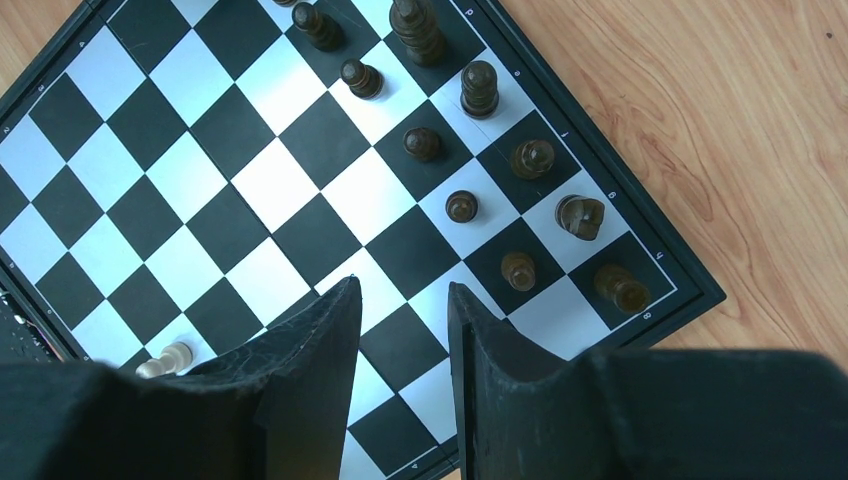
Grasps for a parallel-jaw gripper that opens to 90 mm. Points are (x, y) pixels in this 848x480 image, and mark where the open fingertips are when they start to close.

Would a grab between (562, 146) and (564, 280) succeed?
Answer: No

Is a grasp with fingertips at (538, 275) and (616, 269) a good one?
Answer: No

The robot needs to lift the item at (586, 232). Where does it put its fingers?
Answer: [[519, 230], [630, 197]]

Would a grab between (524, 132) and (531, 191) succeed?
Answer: Yes

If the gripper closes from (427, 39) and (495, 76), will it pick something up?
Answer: No

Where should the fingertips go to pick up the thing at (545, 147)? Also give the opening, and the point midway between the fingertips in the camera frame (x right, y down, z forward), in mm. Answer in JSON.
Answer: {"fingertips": [[512, 122], [543, 199]], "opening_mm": 37, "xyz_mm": [49, -34, 192]}

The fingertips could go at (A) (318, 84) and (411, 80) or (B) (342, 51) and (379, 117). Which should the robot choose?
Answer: B

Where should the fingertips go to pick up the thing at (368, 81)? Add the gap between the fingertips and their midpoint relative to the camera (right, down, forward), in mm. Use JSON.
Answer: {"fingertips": [[348, 51], [380, 113]], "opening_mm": 33, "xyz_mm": [-26, -73, 202]}

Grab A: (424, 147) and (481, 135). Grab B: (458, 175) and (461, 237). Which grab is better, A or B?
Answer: B

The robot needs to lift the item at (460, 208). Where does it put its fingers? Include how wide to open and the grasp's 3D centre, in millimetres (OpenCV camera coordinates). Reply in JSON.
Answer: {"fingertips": [[434, 180], [492, 230]], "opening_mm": 37, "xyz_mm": [21, -15, 203]}

